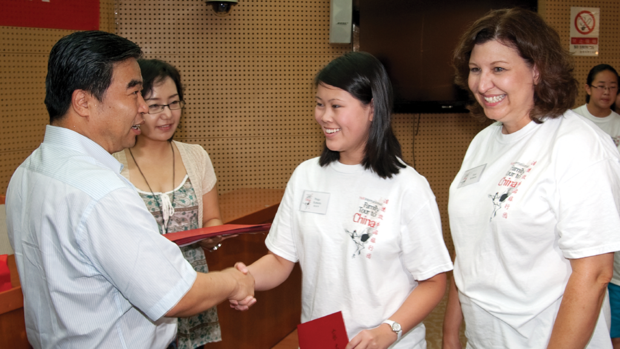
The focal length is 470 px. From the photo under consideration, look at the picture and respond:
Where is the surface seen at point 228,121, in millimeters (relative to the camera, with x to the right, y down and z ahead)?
(-732, -476, 4203)

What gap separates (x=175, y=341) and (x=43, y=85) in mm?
2190

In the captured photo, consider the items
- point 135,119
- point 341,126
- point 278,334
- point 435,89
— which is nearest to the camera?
point 135,119

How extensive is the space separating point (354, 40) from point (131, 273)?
11.4ft

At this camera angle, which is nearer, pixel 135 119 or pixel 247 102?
pixel 135 119

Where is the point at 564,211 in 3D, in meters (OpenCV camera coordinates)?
(0.73, 0.10, 1.34)

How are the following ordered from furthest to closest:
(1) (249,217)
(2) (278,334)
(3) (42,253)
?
1. (2) (278,334)
2. (1) (249,217)
3. (3) (42,253)

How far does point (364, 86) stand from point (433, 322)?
113 inches

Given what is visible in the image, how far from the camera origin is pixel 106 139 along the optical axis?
4.68ft

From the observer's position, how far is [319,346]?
5.11ft

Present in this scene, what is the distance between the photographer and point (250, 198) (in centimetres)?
378

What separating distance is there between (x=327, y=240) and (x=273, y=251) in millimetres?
295

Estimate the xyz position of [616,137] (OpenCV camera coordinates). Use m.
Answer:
(2.72, -0.32, 4.14)

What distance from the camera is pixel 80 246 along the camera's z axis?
1.21 m

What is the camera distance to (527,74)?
5.14ft

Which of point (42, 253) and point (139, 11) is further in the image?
point (139, 11)

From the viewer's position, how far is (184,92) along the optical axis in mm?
4066

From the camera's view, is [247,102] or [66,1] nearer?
[66,1]

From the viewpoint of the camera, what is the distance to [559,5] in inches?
191

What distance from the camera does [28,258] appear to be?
1.32m

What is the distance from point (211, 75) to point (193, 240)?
2.45m

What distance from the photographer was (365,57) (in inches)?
69.9

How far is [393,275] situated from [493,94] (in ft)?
2.36
